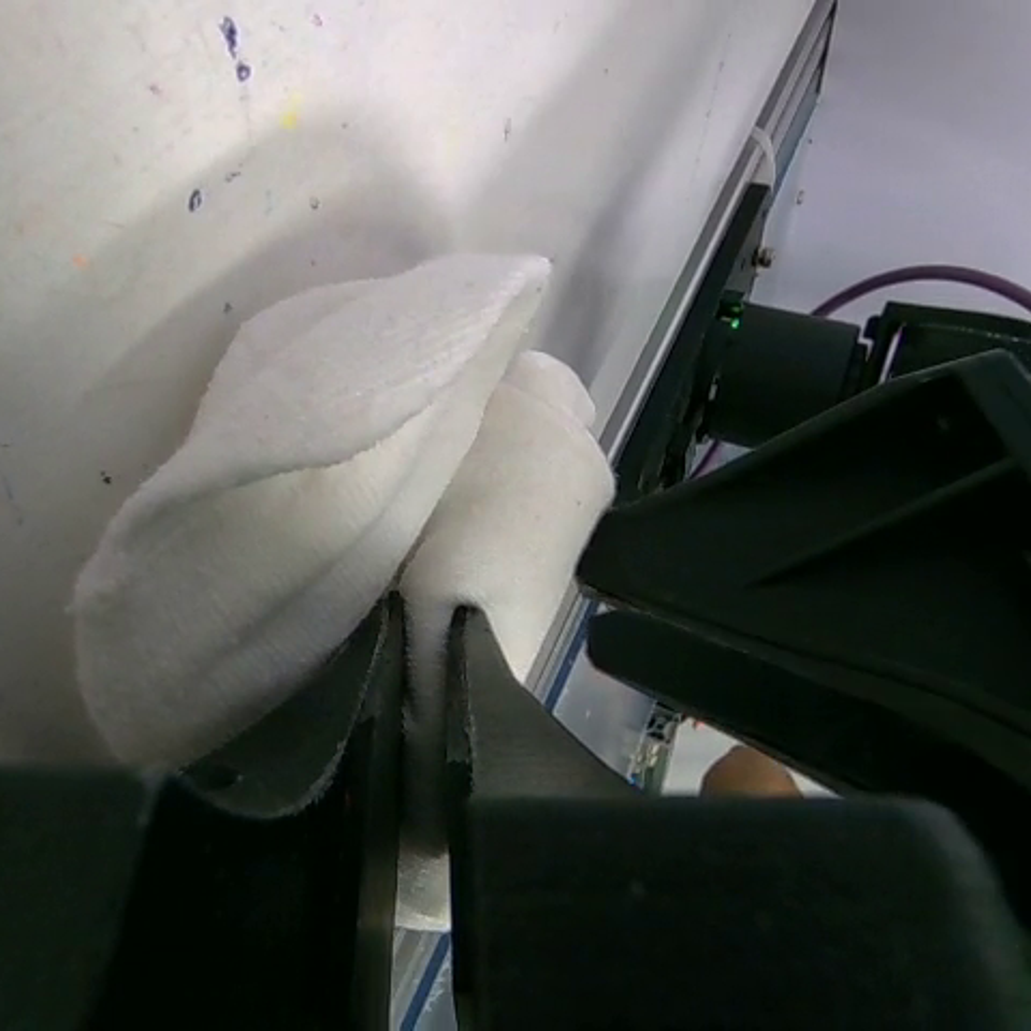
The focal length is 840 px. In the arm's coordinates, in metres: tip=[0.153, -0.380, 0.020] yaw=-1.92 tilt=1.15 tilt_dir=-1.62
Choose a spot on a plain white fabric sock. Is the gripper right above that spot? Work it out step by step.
Plain white fabric sock: pixel (245, 559)
Where the gripper would land: (431, 620)
Offset right in the picture ≈ -0.037 m
Offset up in the picture ≈ 0.038 m
Picture right, in the arm's axes = (cos(yaw), sin(yaw)) = (cos(-1.92), sin(-1.92)) = (-0.342, -0.940)
Picture up, in the arm's axes = (-sin(yaw), cos(yaw)) = (0.940, -0.342)
Move = offset right · picture right + offset up · picture up = -0.037 · (-0.342, -0.940) + 0.038 · (0.940, -0.342) = (0.048, 0.022) m
Target = tip + move = (0.153, -0.380) + (0.048, 0.022) = (0.201, -0.358) m
Length of the move = √(0.048² + 0.022²) = 0.053 m
Lined up (within 0.02 m)? 0.053 ≥ 0.02, so no
